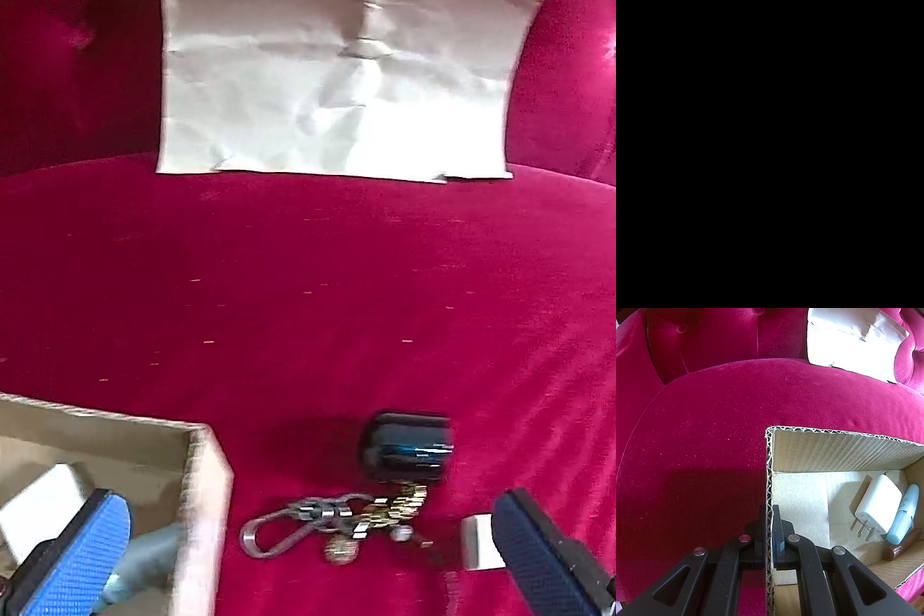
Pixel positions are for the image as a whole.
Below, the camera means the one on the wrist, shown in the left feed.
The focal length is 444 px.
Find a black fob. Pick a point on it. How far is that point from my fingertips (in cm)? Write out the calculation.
Where the fingertips would meet: pixel (322, 481), depth: about 12.9 cm
Black fob: pixel (404, 445), depth: about 19.8 cm
Forward = object depth - fingertip depth = 19.8 - 12.9 = 6.9 cm
Right of the fingertips: about 3.8 cm
Down from the fingertips: about 0.3 cm
Distance = sqrt(forward^2 + right^2 + down^2) = sqrt(6.9^2 + 3.8^2 + 0.3^2) = 7.9 cm
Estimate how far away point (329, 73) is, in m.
0.316
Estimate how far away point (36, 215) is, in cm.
32.5
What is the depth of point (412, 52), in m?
0.303
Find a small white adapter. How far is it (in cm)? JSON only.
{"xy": [480, 542], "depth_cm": 18.5}
